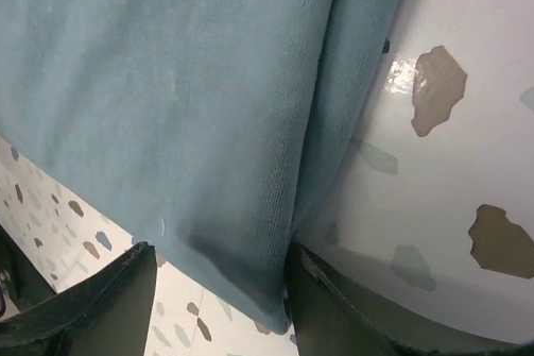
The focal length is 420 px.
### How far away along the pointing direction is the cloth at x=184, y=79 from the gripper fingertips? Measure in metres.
0.040

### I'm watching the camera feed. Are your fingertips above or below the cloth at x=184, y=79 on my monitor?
below

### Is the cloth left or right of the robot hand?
left

